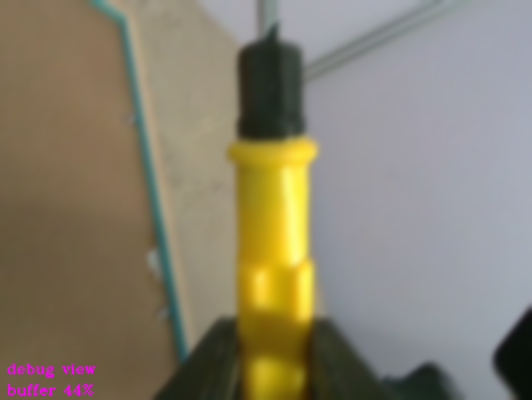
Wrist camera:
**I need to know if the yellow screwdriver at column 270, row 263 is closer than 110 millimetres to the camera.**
yes

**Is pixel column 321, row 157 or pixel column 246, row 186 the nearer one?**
pixel column 246, row 186

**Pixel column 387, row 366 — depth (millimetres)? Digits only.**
641

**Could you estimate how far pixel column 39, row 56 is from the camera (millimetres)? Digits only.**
286

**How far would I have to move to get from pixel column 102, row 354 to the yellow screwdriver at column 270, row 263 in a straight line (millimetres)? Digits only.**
216

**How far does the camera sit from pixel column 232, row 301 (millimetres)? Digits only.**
416

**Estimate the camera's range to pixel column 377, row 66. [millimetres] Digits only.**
758

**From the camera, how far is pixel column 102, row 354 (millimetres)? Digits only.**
249

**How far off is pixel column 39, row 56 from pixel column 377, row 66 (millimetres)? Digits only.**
632

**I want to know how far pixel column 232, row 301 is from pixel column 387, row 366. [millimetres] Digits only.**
373

